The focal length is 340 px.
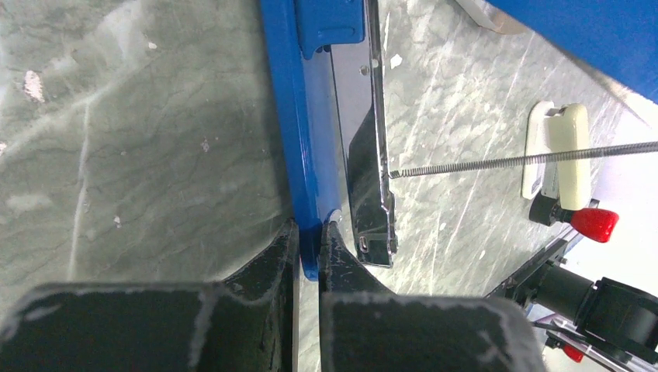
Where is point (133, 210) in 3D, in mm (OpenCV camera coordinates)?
(-66, 8, 113)

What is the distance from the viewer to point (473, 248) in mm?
316

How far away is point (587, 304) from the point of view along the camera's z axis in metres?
0.42

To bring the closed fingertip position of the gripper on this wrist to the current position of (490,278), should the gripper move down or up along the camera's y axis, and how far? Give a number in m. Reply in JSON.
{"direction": "down", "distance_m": 0.086}

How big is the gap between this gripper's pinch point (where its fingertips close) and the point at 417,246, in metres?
0.12

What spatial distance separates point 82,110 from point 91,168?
0.057 feet

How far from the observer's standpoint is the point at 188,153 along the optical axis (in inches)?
4.68

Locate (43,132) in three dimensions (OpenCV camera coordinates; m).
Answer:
(-0.079, -0.016, 0.092)

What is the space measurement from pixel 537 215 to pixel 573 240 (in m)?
0.28

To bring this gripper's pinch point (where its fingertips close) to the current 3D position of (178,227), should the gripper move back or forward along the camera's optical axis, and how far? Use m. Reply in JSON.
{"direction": "back", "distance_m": 0.024}

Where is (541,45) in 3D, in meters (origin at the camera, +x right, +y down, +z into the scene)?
(0.176, -0.118, 0.273)

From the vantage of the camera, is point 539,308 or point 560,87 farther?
point 539,308

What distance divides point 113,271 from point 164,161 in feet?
0.14

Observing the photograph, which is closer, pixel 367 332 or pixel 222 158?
pixel 367 332

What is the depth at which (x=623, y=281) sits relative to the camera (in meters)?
0.65

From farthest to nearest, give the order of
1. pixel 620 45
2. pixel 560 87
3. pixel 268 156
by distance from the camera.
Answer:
pixel 560 87 > pixel 268 156 > pixel 620 45

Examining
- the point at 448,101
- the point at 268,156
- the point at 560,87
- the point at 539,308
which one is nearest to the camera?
the point at 268,156

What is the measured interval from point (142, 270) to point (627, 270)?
84.3 centimetres

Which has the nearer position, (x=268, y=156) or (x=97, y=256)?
(x=97, y=256)

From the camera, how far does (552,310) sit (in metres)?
0.46

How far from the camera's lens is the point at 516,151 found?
0.31 m

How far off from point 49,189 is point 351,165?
10.1cm

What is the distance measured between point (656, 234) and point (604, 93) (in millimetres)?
343

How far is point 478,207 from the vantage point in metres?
0.29

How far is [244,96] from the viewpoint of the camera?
125mm

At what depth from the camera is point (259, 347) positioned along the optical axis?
0.05 m

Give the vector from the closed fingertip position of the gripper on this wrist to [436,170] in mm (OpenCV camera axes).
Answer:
(78, -29, 74)
